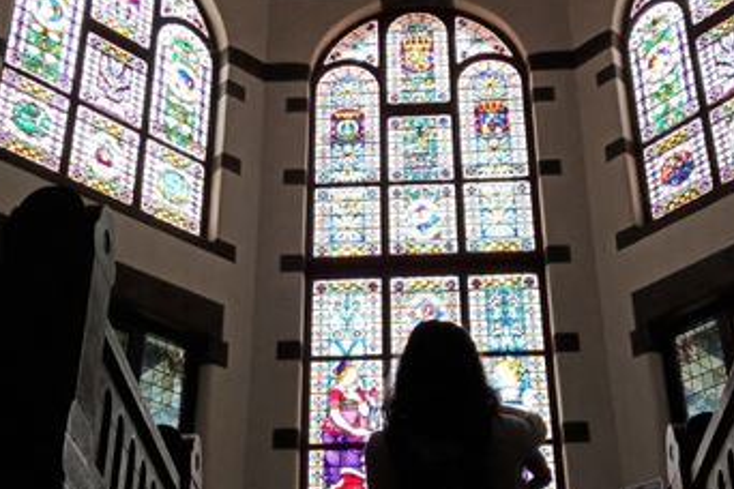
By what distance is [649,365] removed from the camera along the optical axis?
30.9 ft

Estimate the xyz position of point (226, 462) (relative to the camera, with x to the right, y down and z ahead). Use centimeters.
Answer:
(-104, 161, 931)

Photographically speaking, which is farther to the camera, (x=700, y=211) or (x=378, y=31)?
(x=378, y=31)

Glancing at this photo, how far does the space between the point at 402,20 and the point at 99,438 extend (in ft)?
27.1

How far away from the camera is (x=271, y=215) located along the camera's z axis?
10570 mm

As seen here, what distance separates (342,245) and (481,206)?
48.7 inches

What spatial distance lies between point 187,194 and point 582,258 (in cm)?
327

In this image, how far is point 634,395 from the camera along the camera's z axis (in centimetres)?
942

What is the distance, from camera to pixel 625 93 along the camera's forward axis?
10.7 metres

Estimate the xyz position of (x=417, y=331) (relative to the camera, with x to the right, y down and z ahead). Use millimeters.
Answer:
(114, 196, 2850)

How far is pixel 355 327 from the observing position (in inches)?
400

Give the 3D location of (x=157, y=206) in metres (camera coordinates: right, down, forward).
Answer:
(-1.67, -0.30, 9.99)

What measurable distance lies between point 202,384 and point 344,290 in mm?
1523

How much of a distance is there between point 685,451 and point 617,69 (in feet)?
19.0

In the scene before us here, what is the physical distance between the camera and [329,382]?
992 cm

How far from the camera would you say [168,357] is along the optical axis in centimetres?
953

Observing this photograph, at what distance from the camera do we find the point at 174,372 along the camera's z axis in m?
9.54

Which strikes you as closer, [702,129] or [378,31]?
[702,129]

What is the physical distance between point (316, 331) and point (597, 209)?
253 cm

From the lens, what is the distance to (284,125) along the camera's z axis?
1103 cm
